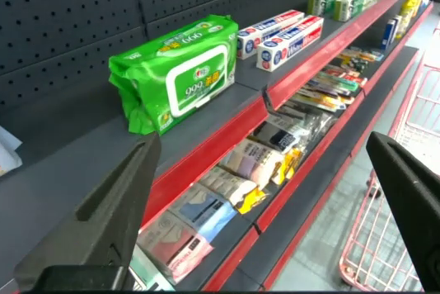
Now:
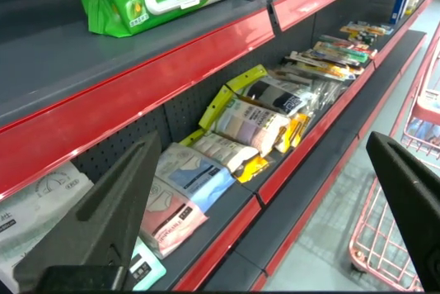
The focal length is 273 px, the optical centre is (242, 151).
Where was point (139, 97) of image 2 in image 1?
[170, 193]
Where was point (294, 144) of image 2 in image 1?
[288, 177]
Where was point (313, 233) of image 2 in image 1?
[307, 248]
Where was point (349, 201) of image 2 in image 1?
[342, 217]
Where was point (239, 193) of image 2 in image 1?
[239, 224]
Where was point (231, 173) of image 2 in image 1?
[233, 206]
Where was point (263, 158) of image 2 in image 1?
[260, 190]
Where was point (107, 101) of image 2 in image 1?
[149, 201]
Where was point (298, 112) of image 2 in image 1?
[292, 148]
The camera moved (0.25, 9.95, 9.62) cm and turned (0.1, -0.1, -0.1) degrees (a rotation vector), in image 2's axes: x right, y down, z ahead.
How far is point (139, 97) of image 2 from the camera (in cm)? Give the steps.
Match in image 1: (170, 193)
Lens distortion: small
Without the rotation = (170, 193) rotated by (-0.1, 0.1, 0.1) degrees = (170, 193)
Parallax in y = 193 − 97 = 96 px
Pixels from centre = 193 − 151 = 42 px
Depth = (focal length × move down − pixels from centre × move ahead) ÷ parallax = (273 × 9.95 − 42 × 9.62) ÷ 96 = (2716.35 − 404.04) ÷ 96 = 2312.31 ÷ 96 = 24.1 cm
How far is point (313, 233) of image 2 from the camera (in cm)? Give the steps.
Match in image 1: (307, 248)
Lens distortion: small
Without the rotation = (307, 248) rotated by (-0.1, 0.1, 0.1) degrees = (307, 249)
Parallax in y = 249 − 233 = 16 px
Pixels from centre = 249 − 151 = 98 px
Depth = (focal length × move down − pixels from centre × move ahead) ÷ parallax = (273 × 9.95 − 98 × 9.62) ÷ 16 = (2716.35 − 942.76) ÷ 16 = 1773.59 ÷ 16 = 110.8 cm
